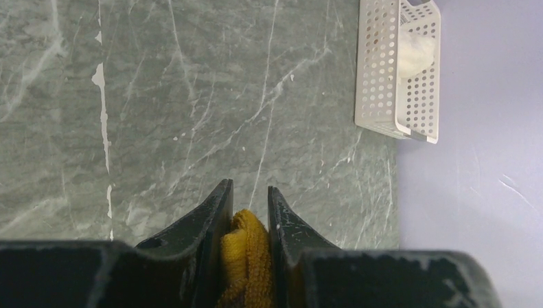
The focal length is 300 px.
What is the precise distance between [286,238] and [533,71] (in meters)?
0.678

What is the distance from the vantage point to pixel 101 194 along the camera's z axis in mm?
267

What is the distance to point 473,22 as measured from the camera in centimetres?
60.4

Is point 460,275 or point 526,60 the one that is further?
point 526,60

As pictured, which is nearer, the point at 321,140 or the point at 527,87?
the point at 321,140

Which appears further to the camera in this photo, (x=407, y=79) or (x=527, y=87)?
(x=407, y=79)

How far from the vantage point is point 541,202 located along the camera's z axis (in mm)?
542

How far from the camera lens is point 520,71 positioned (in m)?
0.554

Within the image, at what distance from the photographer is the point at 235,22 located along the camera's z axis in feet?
1.224

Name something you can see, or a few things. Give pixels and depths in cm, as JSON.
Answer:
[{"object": "white slotted basket", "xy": [380, 72], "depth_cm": 52.3}]

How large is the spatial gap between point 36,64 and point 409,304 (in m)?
0.305

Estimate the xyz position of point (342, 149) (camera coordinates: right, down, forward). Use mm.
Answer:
(125, -8, 531)

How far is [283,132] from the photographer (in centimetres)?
43.0

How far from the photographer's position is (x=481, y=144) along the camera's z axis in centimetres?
60.2

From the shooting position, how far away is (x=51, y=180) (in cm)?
24.1

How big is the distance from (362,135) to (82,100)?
18.45 inches

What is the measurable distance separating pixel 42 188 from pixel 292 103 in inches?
12.51

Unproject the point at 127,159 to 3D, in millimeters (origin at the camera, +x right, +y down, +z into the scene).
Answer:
(-140, 6, 283)
